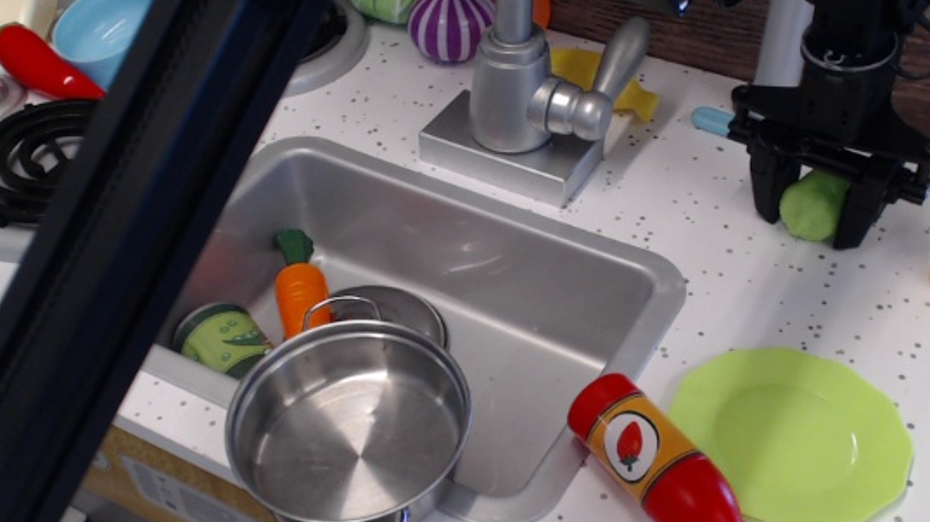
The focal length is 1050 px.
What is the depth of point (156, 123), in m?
0.179
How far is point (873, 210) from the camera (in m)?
0.497
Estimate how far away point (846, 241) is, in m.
0.522
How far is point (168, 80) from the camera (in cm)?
17.9
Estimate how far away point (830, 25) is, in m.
0.449
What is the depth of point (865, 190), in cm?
49.2
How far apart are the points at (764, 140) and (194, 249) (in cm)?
37.7
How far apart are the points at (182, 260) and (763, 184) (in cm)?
39.2
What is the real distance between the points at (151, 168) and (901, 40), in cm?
39.9
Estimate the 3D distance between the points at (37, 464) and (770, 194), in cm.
41.9
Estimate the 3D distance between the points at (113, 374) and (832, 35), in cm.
36.3
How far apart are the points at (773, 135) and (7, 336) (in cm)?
40.6
